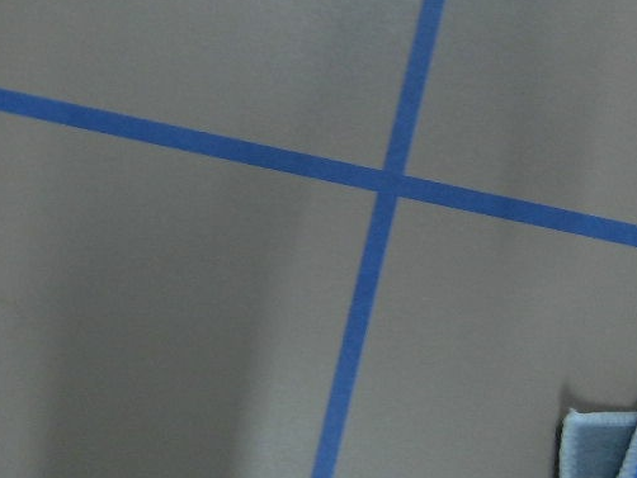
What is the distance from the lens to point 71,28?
271mm

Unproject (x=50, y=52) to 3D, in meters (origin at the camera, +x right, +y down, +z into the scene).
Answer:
(-0.122, -0.085, 0.272)

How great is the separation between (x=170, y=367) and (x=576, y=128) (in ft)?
0.71

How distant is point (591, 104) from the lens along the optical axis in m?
0.27

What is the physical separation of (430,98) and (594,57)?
3.06 inches

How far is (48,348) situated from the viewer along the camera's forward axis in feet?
0.90

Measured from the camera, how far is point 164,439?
274 mm

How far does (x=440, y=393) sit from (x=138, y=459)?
0.14 m

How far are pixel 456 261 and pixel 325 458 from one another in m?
0.11

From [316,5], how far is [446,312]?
0.502ft

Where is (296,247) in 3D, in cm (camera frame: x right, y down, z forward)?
(-1.0, 0.4, 27.2)

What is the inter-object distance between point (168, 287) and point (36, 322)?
63 mm

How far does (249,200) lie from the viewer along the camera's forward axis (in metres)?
0.27

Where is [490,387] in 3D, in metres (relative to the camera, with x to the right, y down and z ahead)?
(0.081, 0.070, 0.272)

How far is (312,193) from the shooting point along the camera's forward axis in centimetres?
27.1

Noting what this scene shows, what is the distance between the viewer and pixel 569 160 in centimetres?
27.0

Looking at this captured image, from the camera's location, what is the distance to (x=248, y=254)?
0.892ft

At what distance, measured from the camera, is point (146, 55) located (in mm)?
271
